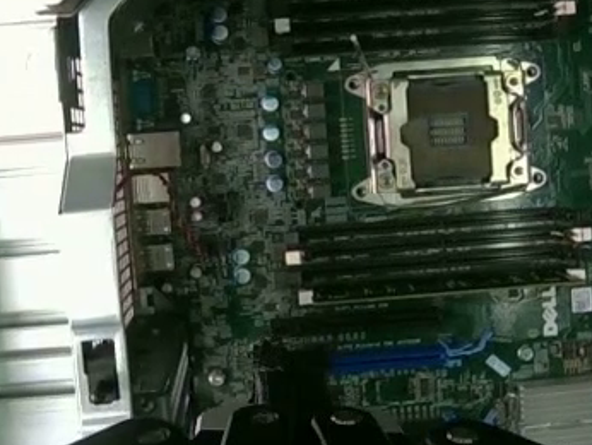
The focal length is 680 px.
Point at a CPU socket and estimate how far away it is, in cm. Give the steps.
Pixel: (445, 118)
Edges: (366, 136), (527, 126)
Size in the image = √((527 − 366)² + (136 − 126)²) = 161 px
Physical size ≈ 8.4 cm
Distance from the camera = focal length × physical size ÷ size in the image = 680 × 8.4 ÷ 161 = 35.5 cm
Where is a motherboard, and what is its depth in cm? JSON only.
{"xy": [426, 175], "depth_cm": 34.9}
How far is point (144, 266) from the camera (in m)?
0.334
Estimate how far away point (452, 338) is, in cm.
35.5
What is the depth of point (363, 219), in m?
0.352
